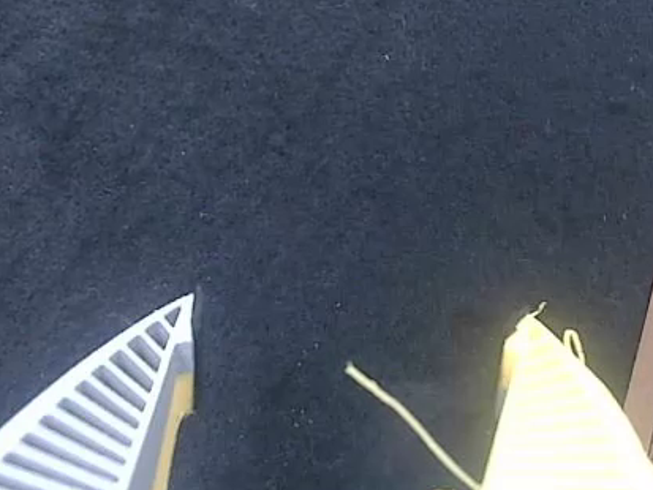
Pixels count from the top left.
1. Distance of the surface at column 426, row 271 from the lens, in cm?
About 20.7 cm.
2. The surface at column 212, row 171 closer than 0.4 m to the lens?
Yes.
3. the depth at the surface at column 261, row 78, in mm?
About 216 mm.
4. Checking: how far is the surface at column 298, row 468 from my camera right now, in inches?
About 7.0 in.
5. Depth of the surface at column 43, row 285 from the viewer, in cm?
About 17.5 cm.
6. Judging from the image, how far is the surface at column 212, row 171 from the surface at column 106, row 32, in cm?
About 5.4 cm.
